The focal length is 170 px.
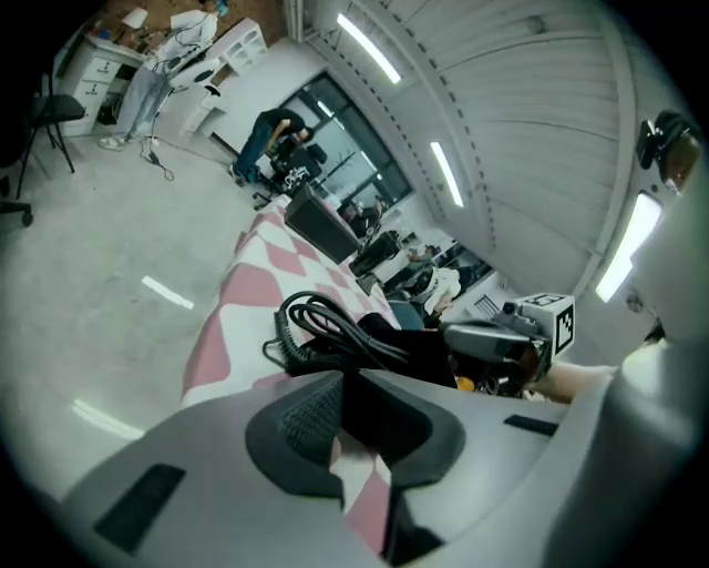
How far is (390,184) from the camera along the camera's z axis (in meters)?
3.869

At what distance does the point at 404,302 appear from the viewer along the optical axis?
4.905ft

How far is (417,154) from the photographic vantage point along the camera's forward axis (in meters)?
3.063

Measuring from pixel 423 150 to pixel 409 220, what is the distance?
1.807 m

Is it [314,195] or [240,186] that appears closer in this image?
[314,195]

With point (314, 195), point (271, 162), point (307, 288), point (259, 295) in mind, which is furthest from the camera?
point (271, 162)

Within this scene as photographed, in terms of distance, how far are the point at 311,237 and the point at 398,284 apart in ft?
5.856

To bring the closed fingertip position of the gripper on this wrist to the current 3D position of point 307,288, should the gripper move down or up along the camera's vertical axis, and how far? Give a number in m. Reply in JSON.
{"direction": "up", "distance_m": 0.049}

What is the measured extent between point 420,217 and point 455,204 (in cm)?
118.2

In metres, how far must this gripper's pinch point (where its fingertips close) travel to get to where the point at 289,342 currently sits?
0.084

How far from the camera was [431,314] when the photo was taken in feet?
5.657

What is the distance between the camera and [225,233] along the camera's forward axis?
50.69 inches

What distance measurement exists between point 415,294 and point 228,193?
2.565m

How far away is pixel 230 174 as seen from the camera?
6.443 ft

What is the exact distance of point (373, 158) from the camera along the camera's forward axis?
3419 mm

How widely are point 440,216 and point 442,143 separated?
2.393m

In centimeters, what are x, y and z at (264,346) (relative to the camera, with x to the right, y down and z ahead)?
(-8.4, 5.7, 14.4)

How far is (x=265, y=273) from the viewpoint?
0.216 m

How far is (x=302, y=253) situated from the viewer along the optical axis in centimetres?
36.0

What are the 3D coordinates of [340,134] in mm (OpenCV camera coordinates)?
(-260, -3358, 2964)

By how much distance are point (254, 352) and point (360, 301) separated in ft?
1.188

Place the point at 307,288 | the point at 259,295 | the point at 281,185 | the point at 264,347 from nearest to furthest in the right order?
the point at 264,347 < the point at 259,295 < the point at 307,288 < the point at 281,185

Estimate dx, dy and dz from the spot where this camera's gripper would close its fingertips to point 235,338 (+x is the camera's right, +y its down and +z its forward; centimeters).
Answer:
(-11.0, -0.8, 1.6)

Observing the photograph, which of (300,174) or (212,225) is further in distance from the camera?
(300,174)

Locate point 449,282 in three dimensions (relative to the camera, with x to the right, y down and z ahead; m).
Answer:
(1.012, -0.045, 1.618)

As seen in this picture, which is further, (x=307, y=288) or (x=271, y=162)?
(x=271, y=162)

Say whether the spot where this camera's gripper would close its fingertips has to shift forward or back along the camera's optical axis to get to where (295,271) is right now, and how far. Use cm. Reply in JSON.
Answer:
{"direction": "forward", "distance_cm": 17.8}
